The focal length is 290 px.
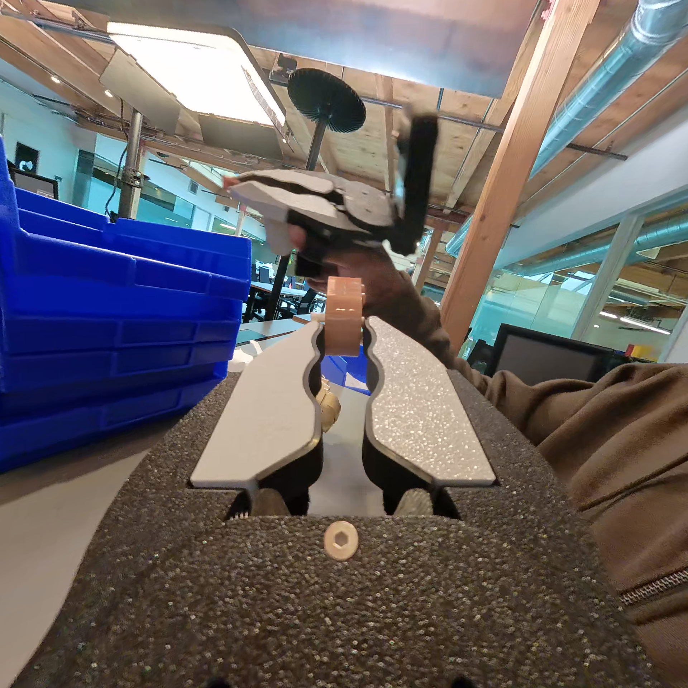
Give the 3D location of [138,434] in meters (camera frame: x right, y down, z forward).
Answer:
(-0.212, 0.094, 0.299)

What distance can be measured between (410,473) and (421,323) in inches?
11.03

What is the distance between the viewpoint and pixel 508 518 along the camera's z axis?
56mm

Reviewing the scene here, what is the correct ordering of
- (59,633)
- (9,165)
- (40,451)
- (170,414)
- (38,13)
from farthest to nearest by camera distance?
1. (38,13)
2. (9,165)
3. (170,414)
4. (40,451)
5. (59,633)

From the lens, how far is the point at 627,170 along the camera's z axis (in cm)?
259.5

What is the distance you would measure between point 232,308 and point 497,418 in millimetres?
329

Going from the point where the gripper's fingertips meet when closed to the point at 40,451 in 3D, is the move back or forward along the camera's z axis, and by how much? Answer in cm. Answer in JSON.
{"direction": "forward", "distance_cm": 8.3}

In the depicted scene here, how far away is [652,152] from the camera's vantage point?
93.66 inches

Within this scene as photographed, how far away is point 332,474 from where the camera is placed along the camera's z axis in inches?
13.12

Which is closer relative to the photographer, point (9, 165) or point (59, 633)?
point (59, 633)

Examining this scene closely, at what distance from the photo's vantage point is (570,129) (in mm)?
2068

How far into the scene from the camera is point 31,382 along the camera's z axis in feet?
0.634

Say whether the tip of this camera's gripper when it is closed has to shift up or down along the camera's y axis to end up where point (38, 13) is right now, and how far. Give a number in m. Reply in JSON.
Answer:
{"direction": "up", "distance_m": 4.210}

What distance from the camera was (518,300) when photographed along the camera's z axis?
4.169m

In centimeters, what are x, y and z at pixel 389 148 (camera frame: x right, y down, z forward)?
(68.5, -292.9, 432.6)

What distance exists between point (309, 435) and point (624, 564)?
0.809ft

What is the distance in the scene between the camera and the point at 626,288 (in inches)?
158.77

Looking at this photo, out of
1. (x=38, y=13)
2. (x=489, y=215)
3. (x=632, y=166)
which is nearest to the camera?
(x=489, y=215)

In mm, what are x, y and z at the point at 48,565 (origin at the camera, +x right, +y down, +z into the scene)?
(-173, 129, 169)

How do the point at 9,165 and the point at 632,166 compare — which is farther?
the point at 632,166

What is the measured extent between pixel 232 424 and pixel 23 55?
8352 millimetres

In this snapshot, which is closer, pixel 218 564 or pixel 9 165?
pixel 218 564

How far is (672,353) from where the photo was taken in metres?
1.654

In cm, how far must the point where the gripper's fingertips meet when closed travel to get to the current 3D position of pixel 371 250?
16.4

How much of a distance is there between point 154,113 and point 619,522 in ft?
3.306

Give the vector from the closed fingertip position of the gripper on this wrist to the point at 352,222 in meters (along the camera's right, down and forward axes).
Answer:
(0.008, -0.097, 0.111)

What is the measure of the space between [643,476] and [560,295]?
3.800m
